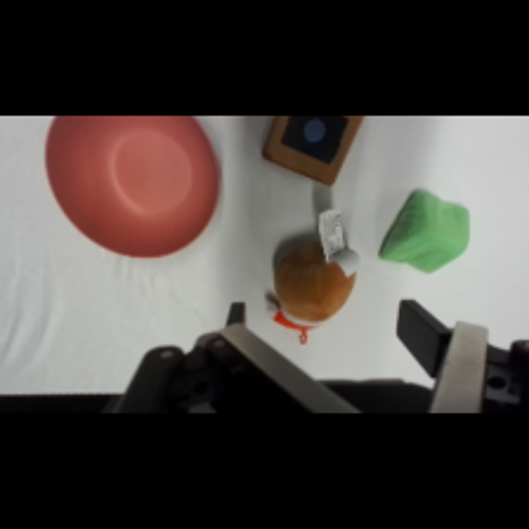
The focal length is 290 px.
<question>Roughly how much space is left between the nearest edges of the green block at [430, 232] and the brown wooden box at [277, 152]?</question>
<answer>3.9 inches</answer>
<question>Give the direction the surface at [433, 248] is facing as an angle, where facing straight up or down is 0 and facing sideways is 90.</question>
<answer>44 degrees</answer>
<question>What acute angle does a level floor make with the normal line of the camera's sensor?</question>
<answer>70 degrees</answer>
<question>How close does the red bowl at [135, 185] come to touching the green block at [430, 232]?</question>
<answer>8.4 inches</answer>
